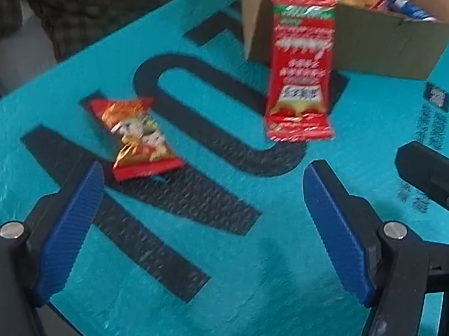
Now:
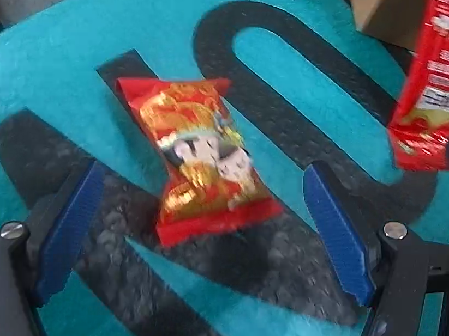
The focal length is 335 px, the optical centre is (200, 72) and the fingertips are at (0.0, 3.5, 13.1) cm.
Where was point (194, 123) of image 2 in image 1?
[129, 117]
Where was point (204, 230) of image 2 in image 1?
[141, 175]
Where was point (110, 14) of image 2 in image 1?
[83, 72]
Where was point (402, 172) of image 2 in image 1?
[274, 143]
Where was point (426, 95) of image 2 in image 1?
[286, 91]
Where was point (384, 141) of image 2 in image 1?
[261, 125]
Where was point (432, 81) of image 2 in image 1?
[288, 82]
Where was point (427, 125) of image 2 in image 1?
[293, 111]
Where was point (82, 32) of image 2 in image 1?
[68, 84]
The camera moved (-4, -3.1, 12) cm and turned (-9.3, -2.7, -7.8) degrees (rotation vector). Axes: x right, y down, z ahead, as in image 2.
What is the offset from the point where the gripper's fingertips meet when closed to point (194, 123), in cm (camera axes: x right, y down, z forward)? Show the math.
Same point in image 1: (129, 117)
Lens distortion: small
Corrected for the turn = (129, 117) rotated by (9.3, 2.7, 7.8) degrees = (144, 54)
Shift in y = 54 - 123 = -69 px
Pixels from centre = 54 - 72 = -18 px
Depth = (focal length · move down - pixels from centre · move ahead) / shift = (335 · (-3.1) - (-18) · 12) / (-69) = (-1038.5 - (-216)) / (-69) = -822.5 / (-69) = 11.9 cm
Right of the camera = (x - centre x) · depth / focal length = (194 - 200) · 11.9 / 335 = -0.2 cm
Down from the camera = (y - centre y) · depth / focal length = (123 - 72) · 11.9 / 335 = 1.8 cm
Offset = (right, down, depth) - fingertips = (-0.2, 1.8, 11.9) - (0.0, 3.5, 13.1) = (-0.2, -1.7, -1.2) cm
Is that point where the fingertips would close? no
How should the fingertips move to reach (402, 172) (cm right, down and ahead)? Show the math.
Same point in image 1: (274, 143)
Lens distortion: too large to triangulate
Depth ≈ 15.1 cm
Right of the camera ≈ 10.9 cm
Down from the camera ≈ 5.4 cm
Offset = (right, down, depth) - fingertips = (10.9, 5.4, 15.1) - (0.0, 3.5, 13.1) = (10.9, 1.9, 2.0) cm
Is that point where the fingertips would close? no
